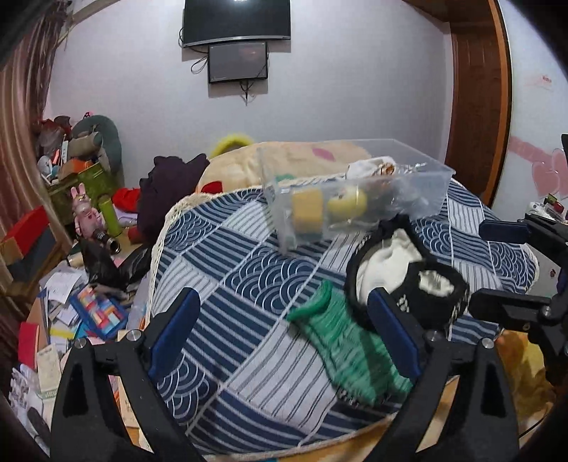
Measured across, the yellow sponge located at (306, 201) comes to 3.3 centimetres.
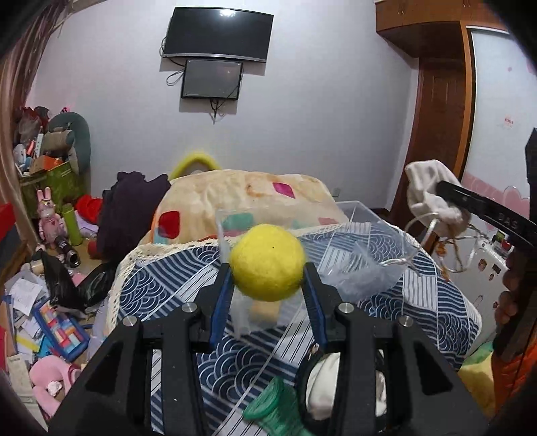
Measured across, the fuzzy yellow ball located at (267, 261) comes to 4.2 centimetres.
